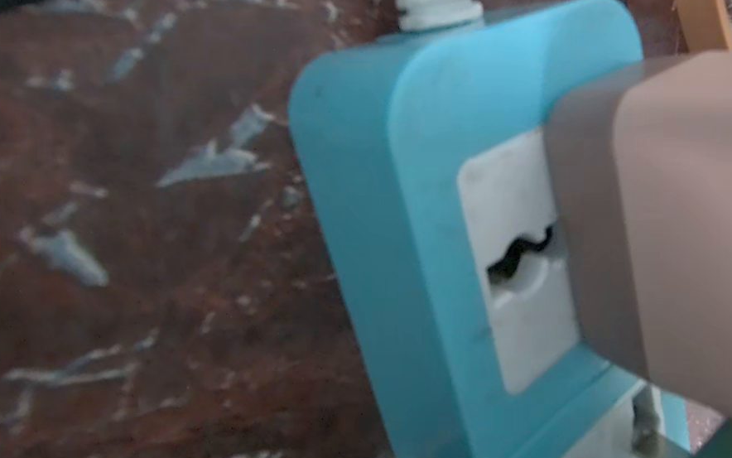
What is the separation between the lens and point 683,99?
5.6 centimetres

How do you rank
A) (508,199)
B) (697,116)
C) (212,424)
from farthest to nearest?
(212,424) > (508,199) > (697,116)

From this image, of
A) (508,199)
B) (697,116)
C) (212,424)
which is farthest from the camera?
(212,424)

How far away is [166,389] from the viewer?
0.090m

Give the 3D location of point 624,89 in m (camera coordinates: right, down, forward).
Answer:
(0.032, -0.016, 0.064)

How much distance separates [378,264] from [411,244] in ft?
0.034

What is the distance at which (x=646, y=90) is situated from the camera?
6.0cm

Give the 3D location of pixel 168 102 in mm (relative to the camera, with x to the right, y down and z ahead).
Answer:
(-25, -16, 83)

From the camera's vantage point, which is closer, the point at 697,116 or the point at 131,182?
the point at 697,116

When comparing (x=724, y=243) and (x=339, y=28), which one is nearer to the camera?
(x=724, y=243)

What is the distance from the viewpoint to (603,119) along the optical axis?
0.211 feet

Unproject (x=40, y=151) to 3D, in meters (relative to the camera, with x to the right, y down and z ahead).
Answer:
(-0.038, -0.009, 0.079)

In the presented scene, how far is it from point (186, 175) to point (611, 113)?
59mm

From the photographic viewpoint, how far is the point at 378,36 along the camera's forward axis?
94 millimetres

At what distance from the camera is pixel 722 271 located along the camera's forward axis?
0.056 metres

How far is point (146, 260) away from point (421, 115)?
0.043 m

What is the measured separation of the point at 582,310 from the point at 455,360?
0.022 metres

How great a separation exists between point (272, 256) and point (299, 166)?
0.045ft

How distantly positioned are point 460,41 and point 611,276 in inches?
1.42

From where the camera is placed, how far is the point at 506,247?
0.263 ft

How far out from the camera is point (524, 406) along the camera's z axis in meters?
0.081

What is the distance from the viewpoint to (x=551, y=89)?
7.4cm

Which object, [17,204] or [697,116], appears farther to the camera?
[17,204]
